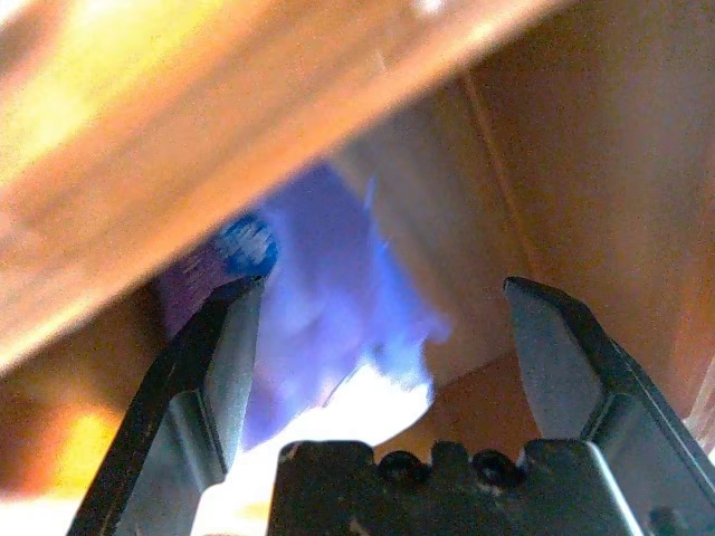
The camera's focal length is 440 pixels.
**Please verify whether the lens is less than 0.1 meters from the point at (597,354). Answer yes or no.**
yes

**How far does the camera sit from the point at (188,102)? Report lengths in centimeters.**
Roughly 6.6 centimeters from the viewpoint.

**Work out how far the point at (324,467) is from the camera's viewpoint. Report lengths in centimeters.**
The camera is 6.2 centimeters from the point at (324,467).

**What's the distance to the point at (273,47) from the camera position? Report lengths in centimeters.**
That's 6.4 centimeters.

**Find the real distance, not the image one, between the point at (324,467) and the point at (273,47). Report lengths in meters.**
Looks like 0.061 meters.

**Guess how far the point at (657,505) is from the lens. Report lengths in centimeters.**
I'd say 6.6 centimeters.

